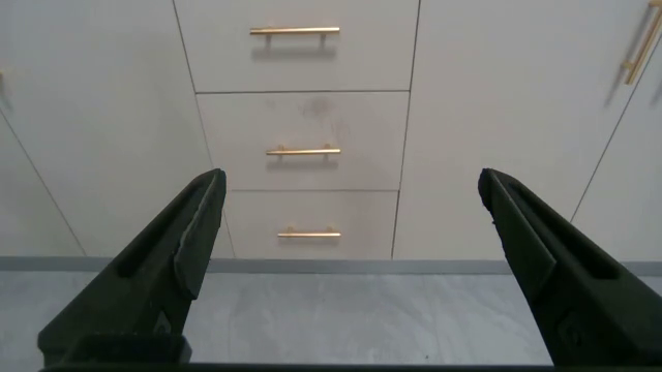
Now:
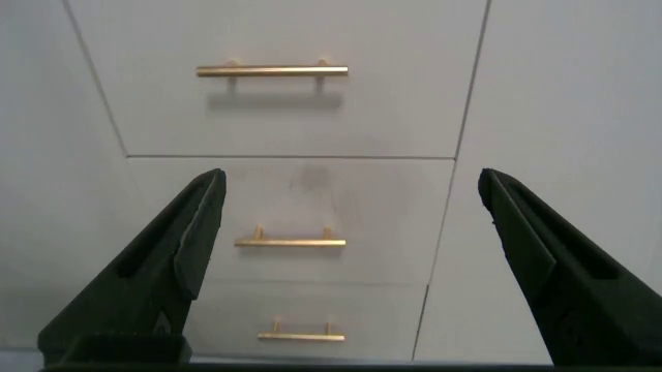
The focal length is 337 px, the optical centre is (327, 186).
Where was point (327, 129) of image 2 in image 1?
[327, 70]
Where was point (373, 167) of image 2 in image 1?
[356, 96]
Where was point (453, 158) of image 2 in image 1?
[408, 90]
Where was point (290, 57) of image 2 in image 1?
[305, 23]
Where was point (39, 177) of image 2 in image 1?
[137, 109]
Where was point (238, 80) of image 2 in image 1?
[272, 36]
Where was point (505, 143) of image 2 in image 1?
[437, 78]
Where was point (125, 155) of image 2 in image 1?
[195, 92]
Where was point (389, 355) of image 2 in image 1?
[374, 260]
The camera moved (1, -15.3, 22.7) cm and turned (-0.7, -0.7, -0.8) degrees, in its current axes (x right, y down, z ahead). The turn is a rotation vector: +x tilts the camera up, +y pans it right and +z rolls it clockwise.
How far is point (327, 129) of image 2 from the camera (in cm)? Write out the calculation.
Same point in image 1: (327, 70)
Lens distortion: small
With the camera's turn undone = (327, 70) rotated by (0.7, 0.7, 0.8) degrees = (333, 65)
Shift in y = 65 - 129 = -64 px
Pixels from centre = 65 - 186 = -121 px
Depth = (focal length * move down - pixels from centre * move ahead) / shift = (337 * (-15.3) - (-121) * 22.7) / (-64) = (-5156.1 - (-2746.7)) / (-64) = -2409.4 / (-64) = 37.6 cm
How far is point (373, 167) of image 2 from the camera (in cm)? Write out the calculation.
Same point in image 1: (356, 96)
Lens distortion: small
With the camera's turn undone = (356, 96) rotated by (0.7, 0.7, 0.8) degrees = (362, 92)
Shift in y = 92 - 167 = -75 px
Pixels from centre = 92 - 186 = -94 px
Depth = (focal length * move down - pixels from centre * move ahead) / shift = (337 * (-15.3) - (-94) * 22.7) / (-75) = (-5156.1 - (-2133.8)) / (-75) = -3022.3 / (-75) = 40.3 cm
